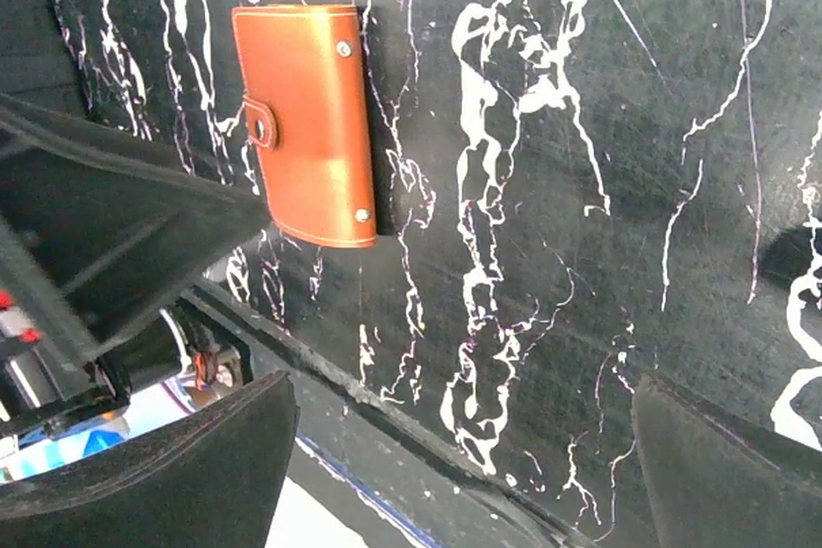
the brown card holder long side: 10.6cm
